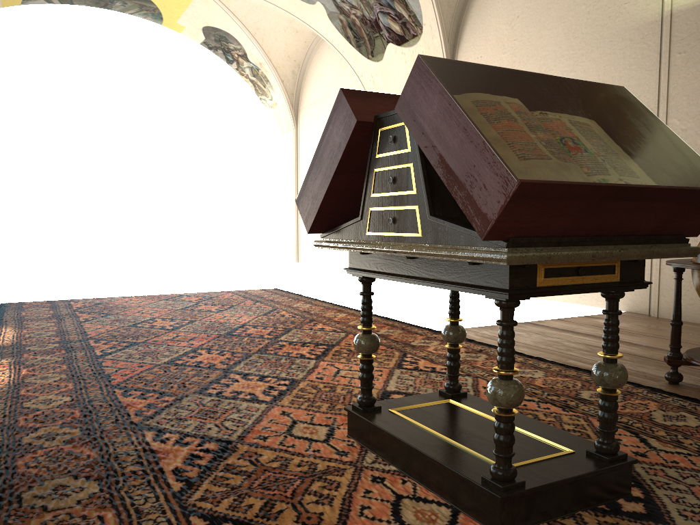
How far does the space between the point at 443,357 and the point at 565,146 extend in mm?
3598

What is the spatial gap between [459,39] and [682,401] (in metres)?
9.40

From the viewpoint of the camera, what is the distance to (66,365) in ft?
17.7

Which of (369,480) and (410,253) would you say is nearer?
(410,253)

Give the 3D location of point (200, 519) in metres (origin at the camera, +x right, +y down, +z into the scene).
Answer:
(-0.64, 1.05, 2.59)

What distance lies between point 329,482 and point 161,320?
17.8 feet

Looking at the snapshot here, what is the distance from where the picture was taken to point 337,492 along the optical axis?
2850 millimetres

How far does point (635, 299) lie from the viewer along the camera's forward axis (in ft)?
28.5

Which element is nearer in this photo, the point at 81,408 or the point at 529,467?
the point at 529,467

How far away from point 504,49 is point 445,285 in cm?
937

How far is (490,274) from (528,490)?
0.90 metres

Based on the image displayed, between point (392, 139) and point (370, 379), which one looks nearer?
point (392, 139)

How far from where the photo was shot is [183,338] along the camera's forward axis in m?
6.67

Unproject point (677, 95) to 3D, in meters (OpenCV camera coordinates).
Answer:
(4.28, -2.34, 7.91)

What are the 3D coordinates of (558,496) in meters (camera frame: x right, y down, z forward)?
(0.89, 0.95, 2.59)

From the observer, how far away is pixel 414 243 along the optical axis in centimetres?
271

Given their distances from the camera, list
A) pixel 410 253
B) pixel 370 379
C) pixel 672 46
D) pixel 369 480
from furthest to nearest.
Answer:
pixel 672 46 → pixel 370 379 → pixel 369 480 → pixel 410 253

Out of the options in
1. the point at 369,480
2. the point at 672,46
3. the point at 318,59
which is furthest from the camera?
the point at 318,59

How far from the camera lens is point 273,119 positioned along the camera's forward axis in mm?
20073

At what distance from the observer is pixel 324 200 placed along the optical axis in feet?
10.9

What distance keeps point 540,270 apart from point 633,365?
366 centimetres

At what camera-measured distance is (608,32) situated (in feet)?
29.2

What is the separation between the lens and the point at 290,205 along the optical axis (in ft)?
64.4
